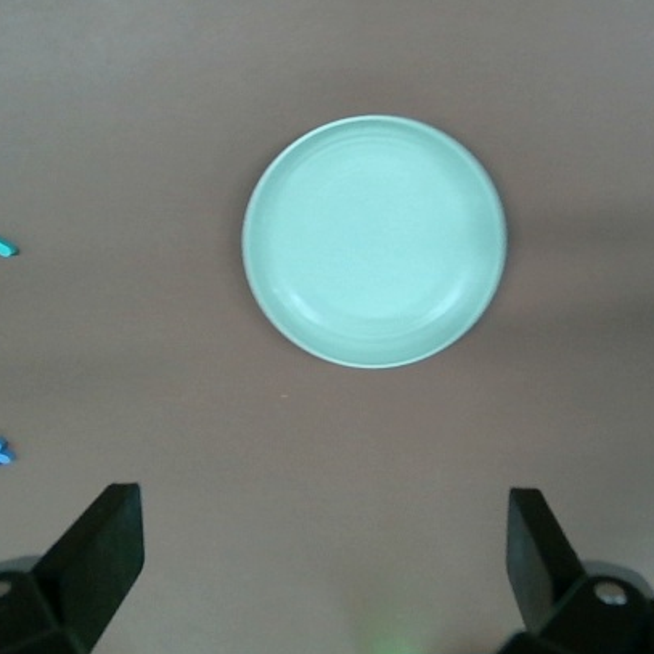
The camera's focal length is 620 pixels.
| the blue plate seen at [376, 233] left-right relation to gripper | right |
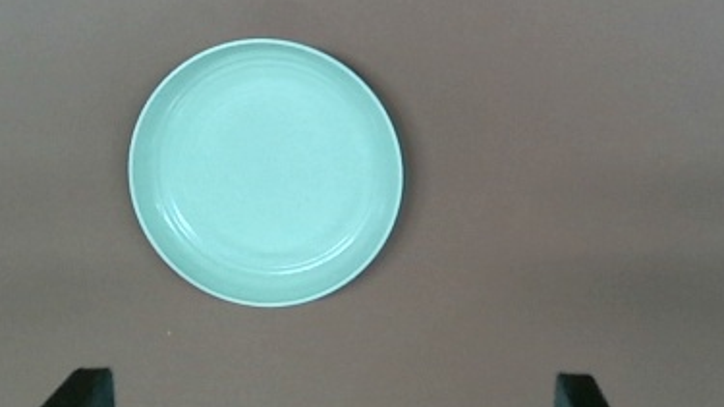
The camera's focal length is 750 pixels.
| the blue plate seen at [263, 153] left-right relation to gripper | left |
